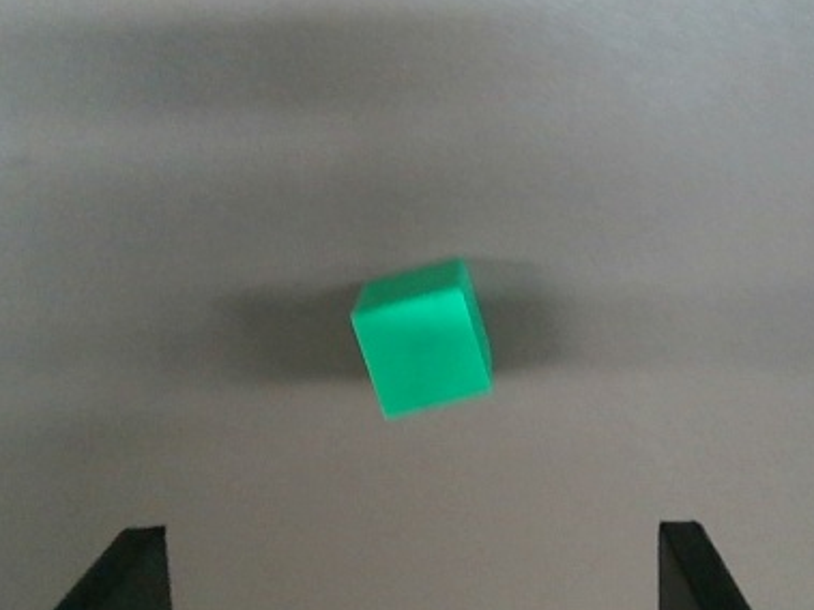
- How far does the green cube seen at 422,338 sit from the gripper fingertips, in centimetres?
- About 9.2 cm.
